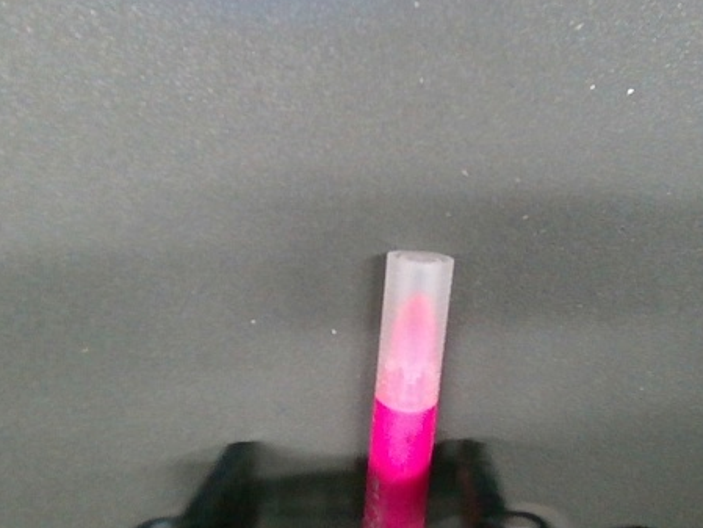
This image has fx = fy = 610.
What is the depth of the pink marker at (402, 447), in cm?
15.0
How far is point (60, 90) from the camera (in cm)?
13.2
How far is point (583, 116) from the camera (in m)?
0.136
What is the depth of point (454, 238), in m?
0.142
